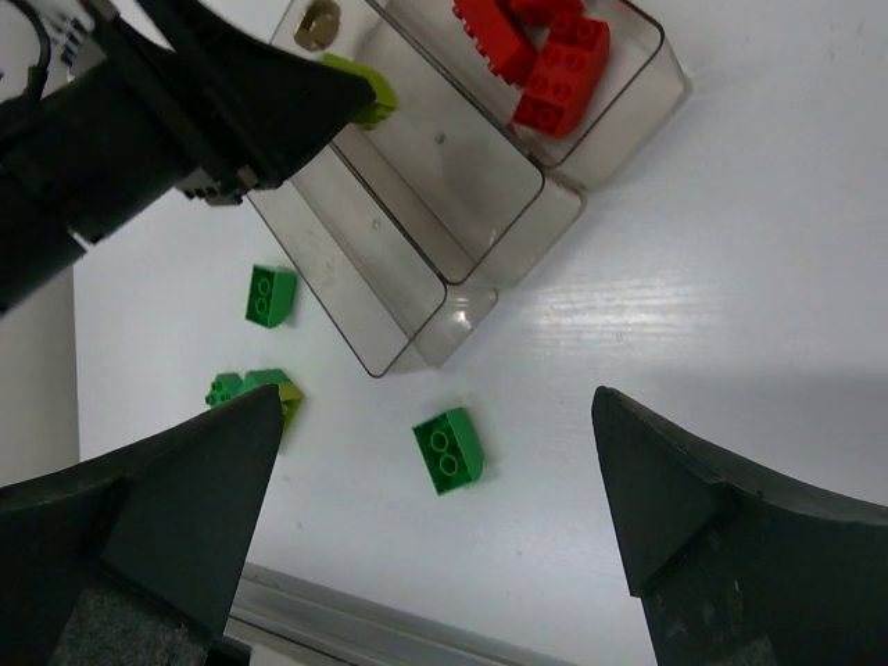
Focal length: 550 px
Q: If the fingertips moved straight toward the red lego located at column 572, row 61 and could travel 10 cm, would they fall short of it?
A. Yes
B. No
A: A.
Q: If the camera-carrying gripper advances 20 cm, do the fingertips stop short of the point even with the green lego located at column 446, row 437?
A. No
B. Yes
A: A.
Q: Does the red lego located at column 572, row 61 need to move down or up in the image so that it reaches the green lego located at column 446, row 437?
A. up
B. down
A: B.
